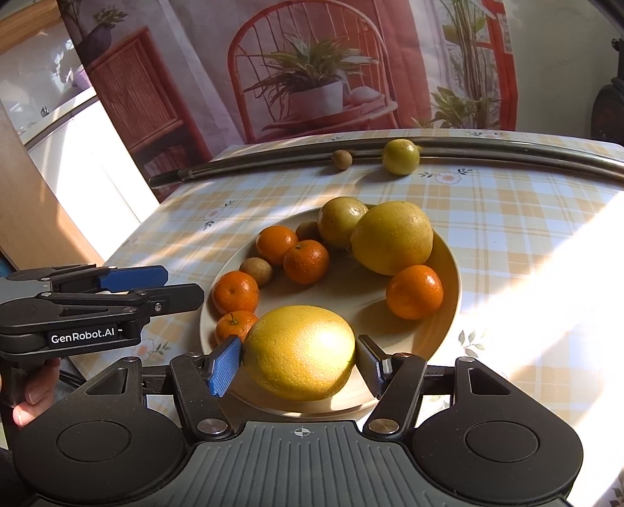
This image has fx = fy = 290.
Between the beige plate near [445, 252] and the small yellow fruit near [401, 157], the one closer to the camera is the beige plate.
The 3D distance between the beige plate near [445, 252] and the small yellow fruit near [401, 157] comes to 170 millimetres.
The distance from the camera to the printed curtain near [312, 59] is 574 millimetres.
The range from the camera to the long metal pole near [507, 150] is 271 millimetres.
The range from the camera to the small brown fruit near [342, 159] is 368 millimetres.
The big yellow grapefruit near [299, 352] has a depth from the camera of 121 millimetres.
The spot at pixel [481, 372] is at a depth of 74 millimetres.
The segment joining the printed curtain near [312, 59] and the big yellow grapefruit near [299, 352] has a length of 718 millimetres.
